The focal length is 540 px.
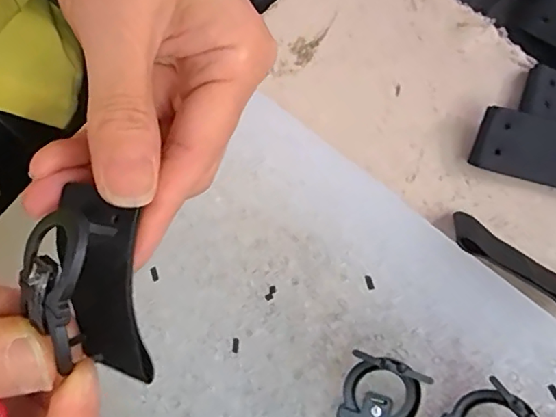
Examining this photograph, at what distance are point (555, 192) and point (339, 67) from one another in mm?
108

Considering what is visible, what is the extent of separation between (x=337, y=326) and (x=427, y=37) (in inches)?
5.63

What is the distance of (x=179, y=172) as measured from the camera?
0.506ft

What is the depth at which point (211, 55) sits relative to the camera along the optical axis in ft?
0.508

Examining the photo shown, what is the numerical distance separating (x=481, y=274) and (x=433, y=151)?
0.059 metres

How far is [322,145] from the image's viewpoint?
0.230m

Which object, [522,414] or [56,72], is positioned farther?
[56,72]

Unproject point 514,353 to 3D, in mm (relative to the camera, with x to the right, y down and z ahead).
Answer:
(88, 53, 225)

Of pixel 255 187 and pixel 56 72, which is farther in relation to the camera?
pixel 56 72

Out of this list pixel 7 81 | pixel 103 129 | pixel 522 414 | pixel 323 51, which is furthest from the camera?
pixel 7 81

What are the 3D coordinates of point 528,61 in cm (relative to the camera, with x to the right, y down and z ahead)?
(11.5, -6.9, 26.1)

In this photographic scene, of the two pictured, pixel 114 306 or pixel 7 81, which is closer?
pixel 114 306

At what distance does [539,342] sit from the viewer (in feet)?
0.742

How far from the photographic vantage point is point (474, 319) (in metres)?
0.225

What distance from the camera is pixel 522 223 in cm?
25.1

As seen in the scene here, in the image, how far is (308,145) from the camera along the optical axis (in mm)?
229

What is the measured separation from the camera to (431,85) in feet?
0.850

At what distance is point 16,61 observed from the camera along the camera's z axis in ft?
0.959

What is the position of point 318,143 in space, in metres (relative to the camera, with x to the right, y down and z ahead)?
(0.016, -0.028, 0.230)

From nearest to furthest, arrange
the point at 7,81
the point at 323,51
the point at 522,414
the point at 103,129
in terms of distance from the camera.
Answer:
the point at 103,129
the point at 522,414
the point at 323,51
the point at 7,81

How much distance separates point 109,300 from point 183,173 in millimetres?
42

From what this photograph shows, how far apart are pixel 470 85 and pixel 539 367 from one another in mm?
122

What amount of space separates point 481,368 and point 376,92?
12.3 centimetres
